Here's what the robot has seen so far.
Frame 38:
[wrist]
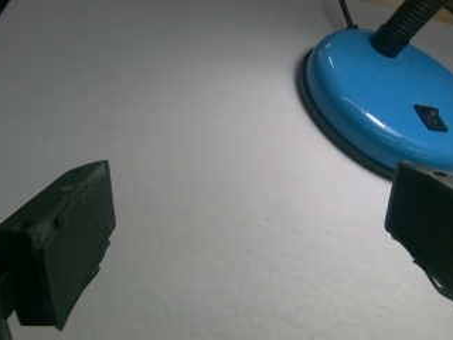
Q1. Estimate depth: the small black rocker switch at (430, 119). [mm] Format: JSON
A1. {"estimate_mm": 198}

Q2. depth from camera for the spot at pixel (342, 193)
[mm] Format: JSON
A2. {"estimate_mm": 178}

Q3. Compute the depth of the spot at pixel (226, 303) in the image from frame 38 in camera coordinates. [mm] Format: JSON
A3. {"estimate_mm": 125}

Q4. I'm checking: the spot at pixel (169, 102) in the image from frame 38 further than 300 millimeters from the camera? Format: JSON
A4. {"estimate": false}

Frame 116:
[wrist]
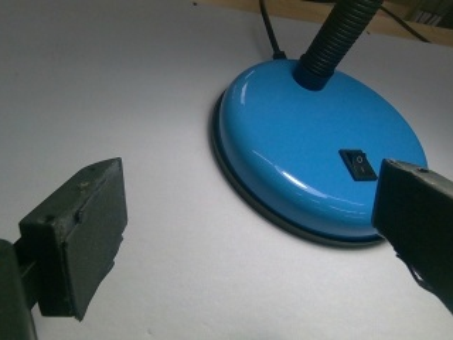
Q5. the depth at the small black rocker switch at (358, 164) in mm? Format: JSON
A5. {"estimate_mm": 171}

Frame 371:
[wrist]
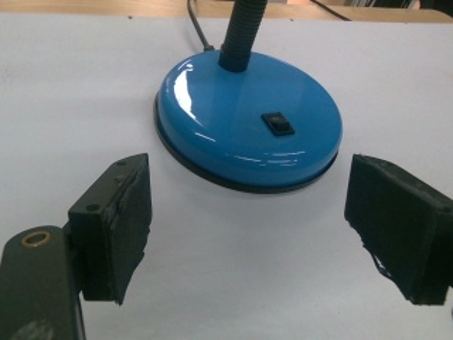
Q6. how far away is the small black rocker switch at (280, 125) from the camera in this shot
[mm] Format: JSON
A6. {"estimate_mm": 202}

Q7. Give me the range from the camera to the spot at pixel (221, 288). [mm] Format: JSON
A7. {"estimate_mm": 151}

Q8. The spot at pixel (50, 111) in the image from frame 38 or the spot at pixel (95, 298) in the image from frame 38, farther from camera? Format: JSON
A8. {"estimate": "spot at pixel (50, 111) in the image from frame 38"}

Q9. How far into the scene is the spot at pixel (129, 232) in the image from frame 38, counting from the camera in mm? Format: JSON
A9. {"estimate_mm": 130}

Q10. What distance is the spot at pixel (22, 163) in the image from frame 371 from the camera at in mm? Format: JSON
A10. {"estimate_mm": 178}

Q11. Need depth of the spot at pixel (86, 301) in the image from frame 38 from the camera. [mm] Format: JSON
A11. {"estimate_mm": 112}

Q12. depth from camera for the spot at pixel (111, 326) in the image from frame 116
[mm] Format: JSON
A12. {"estimate_mm": 117}

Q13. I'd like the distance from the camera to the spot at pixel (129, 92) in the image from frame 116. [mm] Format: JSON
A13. {"estimate_mm": 198}

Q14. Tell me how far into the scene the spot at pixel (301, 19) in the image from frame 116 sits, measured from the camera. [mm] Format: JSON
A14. {"estimate_mm": 357}

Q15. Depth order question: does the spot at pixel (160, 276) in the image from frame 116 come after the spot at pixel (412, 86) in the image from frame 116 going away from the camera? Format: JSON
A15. {"estimate": false}

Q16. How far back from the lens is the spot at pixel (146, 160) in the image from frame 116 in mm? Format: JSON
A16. {"estimate_mm": 169}

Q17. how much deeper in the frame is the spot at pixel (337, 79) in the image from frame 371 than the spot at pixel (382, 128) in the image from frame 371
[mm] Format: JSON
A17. {"estimate_mm": 43}

